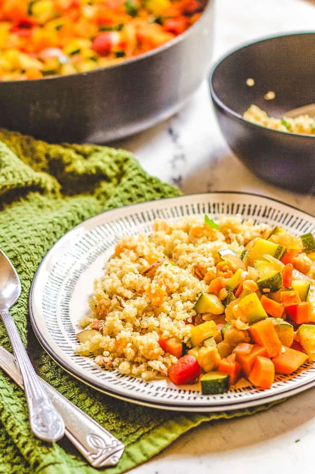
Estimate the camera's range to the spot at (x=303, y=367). Roughly 62.1cm
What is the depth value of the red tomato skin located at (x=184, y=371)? Roughly 61.6cm
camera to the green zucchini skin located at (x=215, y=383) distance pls Roughly 60.0cm
